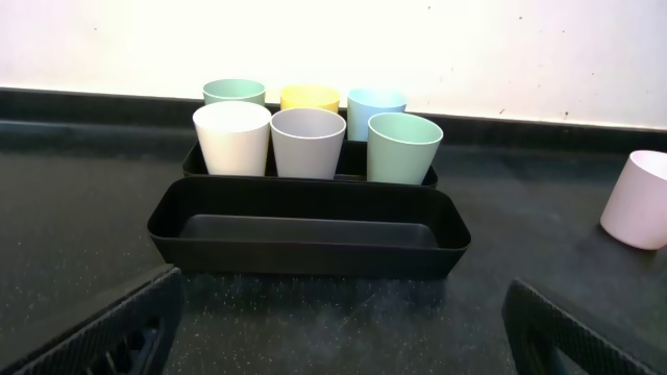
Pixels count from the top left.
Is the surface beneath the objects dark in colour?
Yes, it is dark.
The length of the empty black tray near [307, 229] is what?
around 26.5 cm
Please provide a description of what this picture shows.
The picture shows black rectangular containers and several pastel-coloured cups on a dark speckled surface in front of a pale wall, with dark gripper fingers visible at the lower edges.
